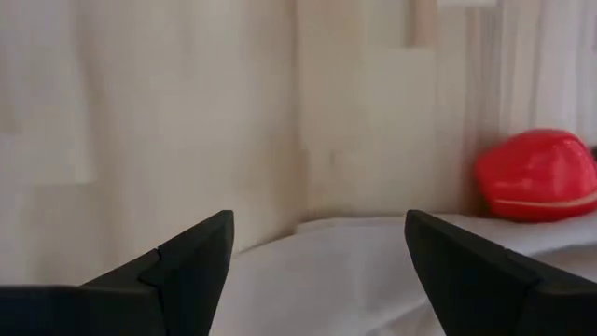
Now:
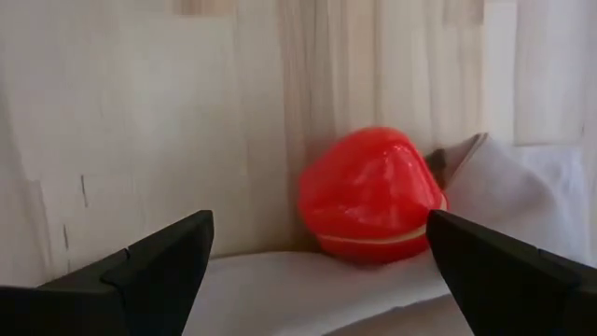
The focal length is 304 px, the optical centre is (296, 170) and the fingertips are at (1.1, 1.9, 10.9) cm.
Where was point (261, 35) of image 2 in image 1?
[453, 64]
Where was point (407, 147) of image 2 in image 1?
[575, 141]
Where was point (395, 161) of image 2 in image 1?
[565, 151]
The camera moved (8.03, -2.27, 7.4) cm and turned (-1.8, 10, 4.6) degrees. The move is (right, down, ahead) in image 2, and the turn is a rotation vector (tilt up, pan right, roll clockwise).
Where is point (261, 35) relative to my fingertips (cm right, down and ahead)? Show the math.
Match in image 1: (453, 64)
Lens distortion: small
Corrected for the turn = (453, 64) rotated by (1.8, -10, -4.6) degrees = (384, 51)
Shift in x = 384 − 261 = 123 px
Pixels from centre = 384 − 296 = 88 px
Depth = (focal length × move right − pixels from centre × move ahead) / shift = (304 × 8.03 − 88 × 7.4) / 123 = (2441.12 − 651.2) / 123 = 1789.92 / 123 = 14.6 cm
Right of the camera = (x − centre x) × depth / focal length = (261 − 296) × 14.6 / 304 = -1.7 cm
Down from the camera = (y − centre y) × depth / focal length = (35 − 170) × 14.6 / 304 = -6.5 cm
Offset = (right, down, depth) − fingertips = (-1.7, -6.5, 14.6) − (1.1, 1.9, 10.9) = (-2.8, -8.4, 3.7) cm
Is that point where the fingertips would close? no
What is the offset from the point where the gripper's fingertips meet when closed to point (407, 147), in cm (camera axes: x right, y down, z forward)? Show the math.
Match in image 1: (575, 141)
Lens distortion: small
Corrected for the turn = (575, 141) rotated by (1.8, -10, -4.6) degrees = (488, 118)
Shift in x = 488 − 407 = 81 px
Pixels from centre = 488 − 296 = 192 px
Depth = (focal length × move right − pixels from centre × move ahead) / shift = (304 × 8.03 − 192 × 7.4) / 81 = (2441.12 − 1420.8) / 81 = 1020.32 / 81 = 12.6 cm
Right of the camera = (x − centre x) × depth / focal length = (407 − 296) × 12.6 / 304 = 4.6 cm
Down from the camera = (y − centre y) × depth / focal length = (147 − 170) × 12.6 / 304 = -1.0 cm
Offset = (right, down, depth) − fingertips = (4.6, -1.0, 12.6) − (1.1, 1.9, 10.9) = (3.5, -2.9, 1.7) cm
Is that point where the fingertips would close? no
